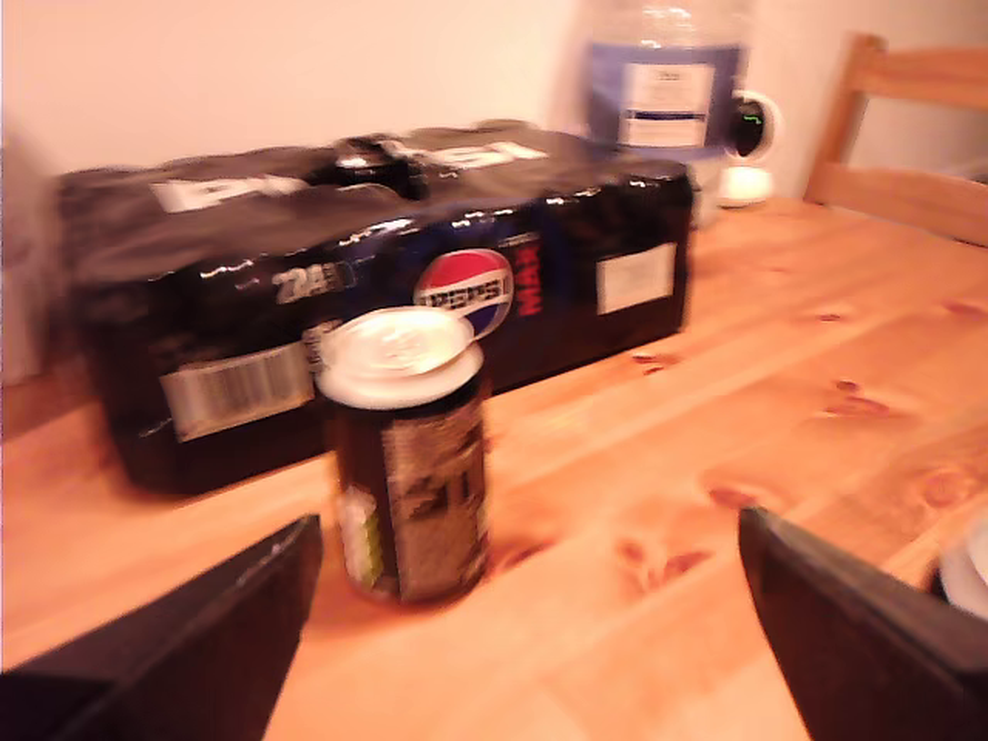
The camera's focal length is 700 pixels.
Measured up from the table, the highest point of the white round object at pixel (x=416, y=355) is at one hundred seventeen millimetres.
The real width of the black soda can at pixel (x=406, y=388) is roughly fifty-seven millimetres.
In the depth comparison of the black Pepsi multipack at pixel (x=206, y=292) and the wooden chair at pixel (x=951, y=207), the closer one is the black Pepsi multipack.
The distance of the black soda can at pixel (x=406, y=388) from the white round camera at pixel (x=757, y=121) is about six hundred sixty-one millimetres.
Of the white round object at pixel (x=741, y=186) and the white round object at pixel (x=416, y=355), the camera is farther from the white round object at pixel (x=741, y=186).
